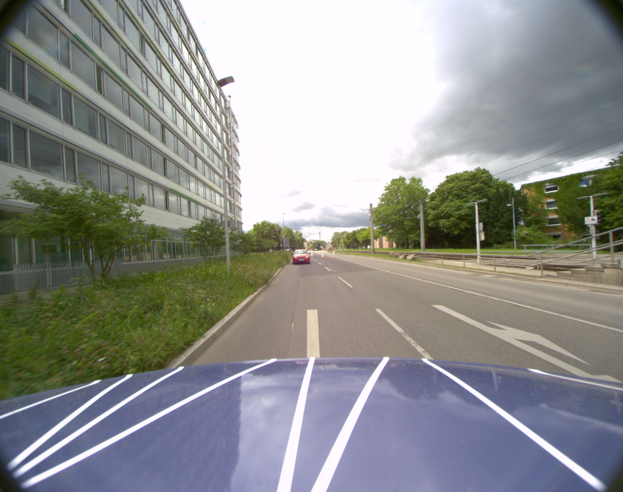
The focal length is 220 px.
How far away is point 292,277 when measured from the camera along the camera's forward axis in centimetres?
1263

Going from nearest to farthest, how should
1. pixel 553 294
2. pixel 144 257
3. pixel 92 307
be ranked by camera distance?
pixel 92 307 < pixel 553 294 < pixel 144 257

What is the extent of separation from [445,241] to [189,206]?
58.0m

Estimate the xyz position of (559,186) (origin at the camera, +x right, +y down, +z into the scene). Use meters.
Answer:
(37.84, -9.53, 33.53)

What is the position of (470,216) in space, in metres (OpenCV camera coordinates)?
(29.06, -5.95, 40.35)

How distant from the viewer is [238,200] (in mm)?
47285

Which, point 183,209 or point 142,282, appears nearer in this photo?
point 142,282

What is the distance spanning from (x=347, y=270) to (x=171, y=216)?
1837 cm

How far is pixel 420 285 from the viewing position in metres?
9.29

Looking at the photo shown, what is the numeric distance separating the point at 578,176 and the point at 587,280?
134ft

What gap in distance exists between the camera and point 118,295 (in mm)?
6181

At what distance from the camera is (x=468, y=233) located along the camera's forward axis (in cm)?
4158

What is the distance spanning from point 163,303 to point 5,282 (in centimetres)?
1117

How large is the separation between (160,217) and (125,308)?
62.3ft

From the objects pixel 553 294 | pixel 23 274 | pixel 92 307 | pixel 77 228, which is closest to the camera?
pixel 92 307

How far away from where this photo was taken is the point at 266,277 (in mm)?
8887

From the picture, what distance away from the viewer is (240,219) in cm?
4835

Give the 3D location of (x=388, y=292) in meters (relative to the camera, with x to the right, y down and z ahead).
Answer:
(2.82, 1.63, 8.10)

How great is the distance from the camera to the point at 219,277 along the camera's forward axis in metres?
7.29

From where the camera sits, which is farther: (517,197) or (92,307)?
(517,197)

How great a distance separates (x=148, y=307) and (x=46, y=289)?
32.3 ft

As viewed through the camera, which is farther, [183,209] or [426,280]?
[183,209]

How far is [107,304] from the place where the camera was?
4.72m
